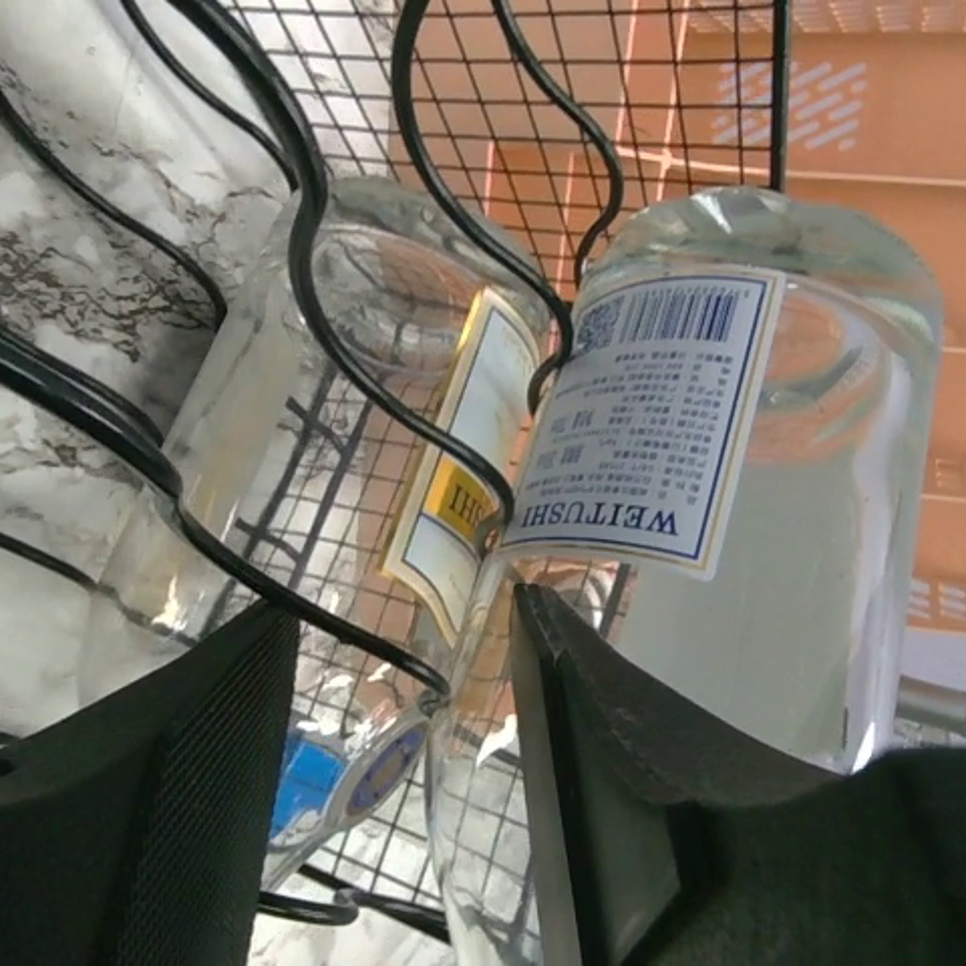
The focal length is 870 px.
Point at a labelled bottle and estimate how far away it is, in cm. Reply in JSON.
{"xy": [717, 492], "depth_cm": 15.7}
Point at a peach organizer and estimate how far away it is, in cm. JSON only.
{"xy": [960, 101], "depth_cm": 47.4}
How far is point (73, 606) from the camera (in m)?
0.236
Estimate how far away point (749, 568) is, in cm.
15.4
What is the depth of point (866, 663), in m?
0.154
